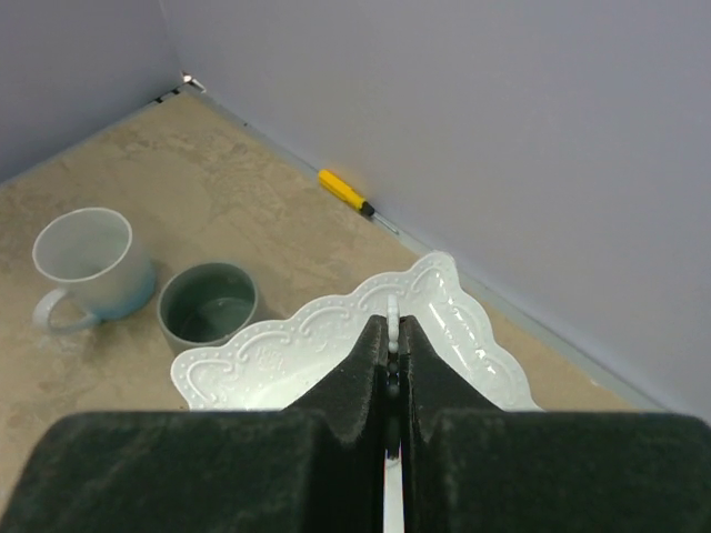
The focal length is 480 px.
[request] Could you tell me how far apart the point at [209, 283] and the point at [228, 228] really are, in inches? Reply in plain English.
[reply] The segment joining the point at [209, 283] and the point at [228, 228] has a length of 5.0 inches.
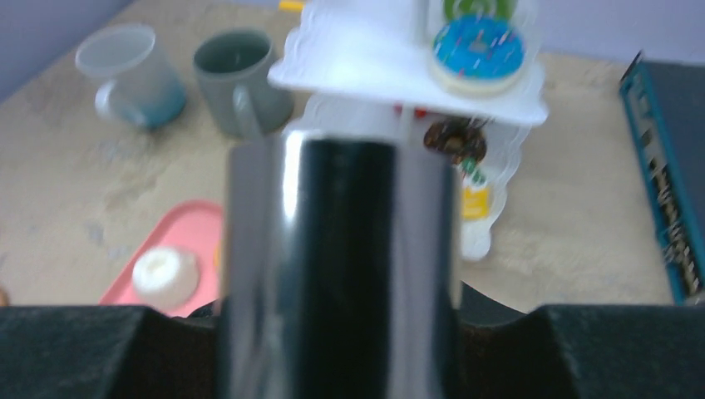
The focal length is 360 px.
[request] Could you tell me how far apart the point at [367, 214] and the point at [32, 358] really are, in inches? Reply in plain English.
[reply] The segment joining the point at [367, 214] and the point at [32, 358] has a length of 1.7 inches.
